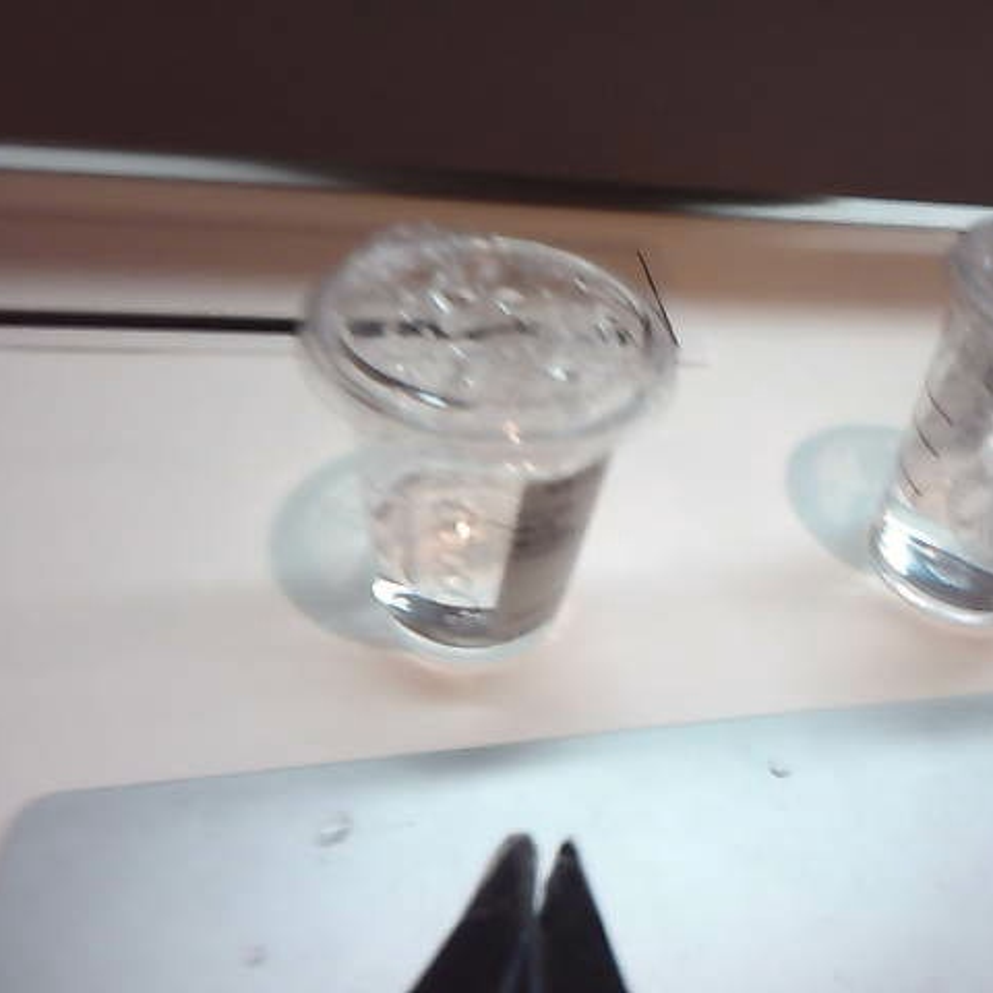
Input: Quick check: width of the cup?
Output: 8.1 cm
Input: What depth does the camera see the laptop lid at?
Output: 23.3 cm
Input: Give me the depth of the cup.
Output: 22.1 cm
